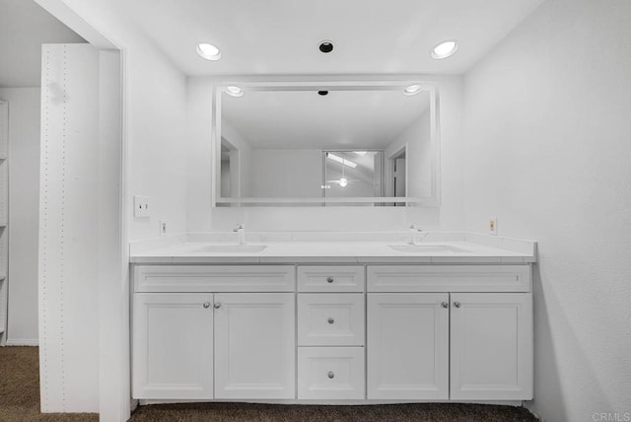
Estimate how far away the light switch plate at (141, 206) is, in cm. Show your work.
Endpoints: (141, 196), (141, 218)
Real size ≈ 12.1 cm
Apparent size = 218 − 196 = 22 px
Focal length ≈ 290 px
Distance from the camera = focal length × real size / apparent size = 290 × 12.1 / 22 = 159.5 cm
